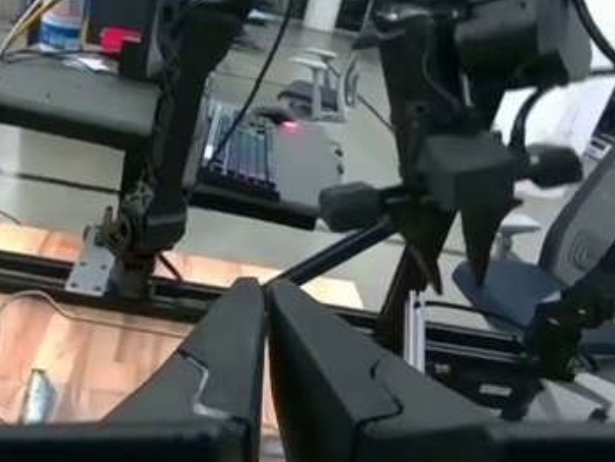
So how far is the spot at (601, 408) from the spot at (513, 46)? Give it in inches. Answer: 87.6
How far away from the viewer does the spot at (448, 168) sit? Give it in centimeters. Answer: 39.5
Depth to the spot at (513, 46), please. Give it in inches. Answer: 15.0
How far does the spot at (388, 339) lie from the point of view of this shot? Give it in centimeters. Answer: 81.4
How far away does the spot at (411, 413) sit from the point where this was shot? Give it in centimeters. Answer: 6.3
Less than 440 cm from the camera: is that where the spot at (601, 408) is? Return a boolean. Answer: true
